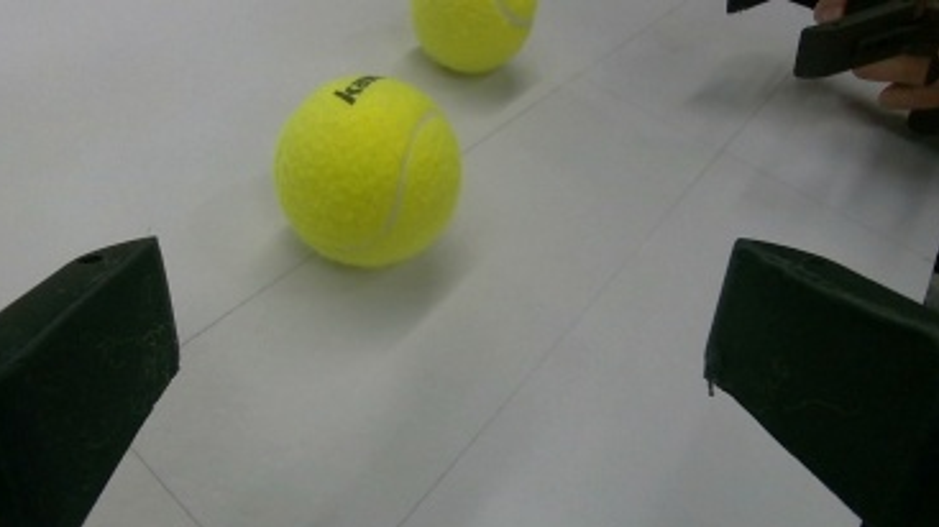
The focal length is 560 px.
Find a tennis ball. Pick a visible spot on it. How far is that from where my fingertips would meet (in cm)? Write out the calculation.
Where the fingertips would meet: pixel (430, 283), depth ≈ 10.8 cm
Tennis ball: pixel (367, 157), depth ≈ 16.9 cm
Ahead = object depth − fingertip depth = 16.9 − 10.8 = 6.1 cm
Right of the fingertips ≈ -1.7 cm
Down from the fingertips ≈ -4.1 cm
Distance = √(ahead² + right² + down²) = √(6.1² + (-1.7)² + (-4.1)²) = 7.5 cm
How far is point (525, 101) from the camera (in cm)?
30.5
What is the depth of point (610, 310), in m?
0.22
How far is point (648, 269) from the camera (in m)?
0.24
